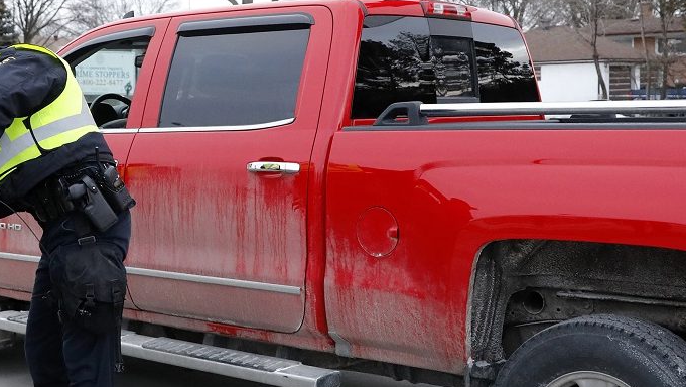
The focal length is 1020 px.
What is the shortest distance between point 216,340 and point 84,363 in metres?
1.07

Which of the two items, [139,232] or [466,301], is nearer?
[466,301]

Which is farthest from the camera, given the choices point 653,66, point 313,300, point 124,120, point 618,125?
point 653,66

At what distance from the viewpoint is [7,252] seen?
17.9 feet

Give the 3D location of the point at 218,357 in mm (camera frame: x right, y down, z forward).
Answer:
(-555, 728, 4513)

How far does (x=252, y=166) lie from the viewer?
4383 millimetres

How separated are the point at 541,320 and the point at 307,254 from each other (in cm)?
97

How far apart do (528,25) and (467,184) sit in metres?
54.9

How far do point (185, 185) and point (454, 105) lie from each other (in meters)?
1.33

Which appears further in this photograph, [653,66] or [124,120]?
[653,66]

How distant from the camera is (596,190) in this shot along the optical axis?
138 inches

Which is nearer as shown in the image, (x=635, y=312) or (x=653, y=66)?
(x=635, y=312)

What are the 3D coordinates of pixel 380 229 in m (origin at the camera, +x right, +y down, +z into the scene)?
(0.14, 0.14, 4.02)

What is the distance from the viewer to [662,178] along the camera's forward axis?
3391mm

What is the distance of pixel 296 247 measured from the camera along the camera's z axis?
426 centimetres

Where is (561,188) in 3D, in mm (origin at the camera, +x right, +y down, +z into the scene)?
(745, -15, 3565)

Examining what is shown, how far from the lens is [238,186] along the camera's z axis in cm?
444

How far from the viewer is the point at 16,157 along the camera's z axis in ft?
12.4

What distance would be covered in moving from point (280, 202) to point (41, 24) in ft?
180

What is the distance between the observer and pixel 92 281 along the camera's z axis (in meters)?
3.71

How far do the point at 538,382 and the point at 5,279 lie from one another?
125 inches

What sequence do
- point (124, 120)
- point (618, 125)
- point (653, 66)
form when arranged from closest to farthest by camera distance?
1. point (618, 125)
2. point (124, 120)
3. point (653, 66)

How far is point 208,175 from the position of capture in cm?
455
